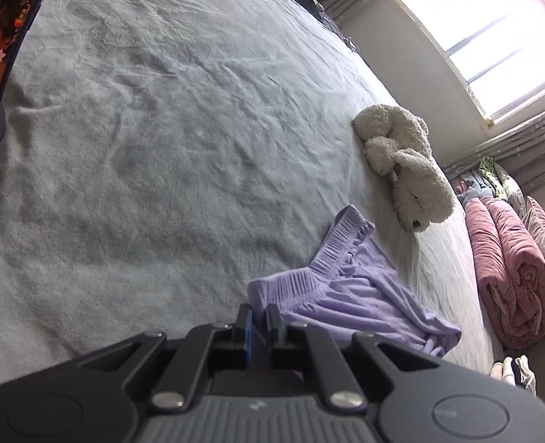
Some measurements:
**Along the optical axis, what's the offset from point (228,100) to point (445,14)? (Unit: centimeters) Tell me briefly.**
Something like 151.1 cm.

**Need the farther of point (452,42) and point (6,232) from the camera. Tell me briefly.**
Point (452,42) is the more distant one.

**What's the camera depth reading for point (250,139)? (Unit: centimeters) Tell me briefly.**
Maybe 29.4 cm.

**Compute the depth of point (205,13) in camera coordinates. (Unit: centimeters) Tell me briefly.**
Point (205,13) sits about 37.8 cm away.

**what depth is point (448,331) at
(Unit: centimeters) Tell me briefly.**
39.6 cm, roughly.

